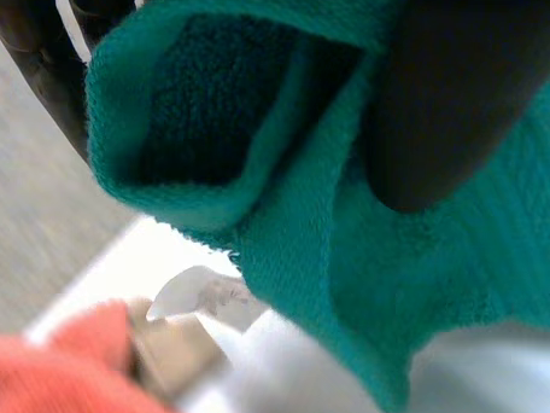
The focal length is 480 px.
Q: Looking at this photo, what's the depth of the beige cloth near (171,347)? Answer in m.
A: 0.250 m
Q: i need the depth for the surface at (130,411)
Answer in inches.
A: 6.8 in
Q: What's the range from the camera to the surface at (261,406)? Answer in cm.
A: 21.6 cm
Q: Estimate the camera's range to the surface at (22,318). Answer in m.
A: 0.517 m
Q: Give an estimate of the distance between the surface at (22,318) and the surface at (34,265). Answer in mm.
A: 63 mm
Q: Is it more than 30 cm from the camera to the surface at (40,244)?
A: yes
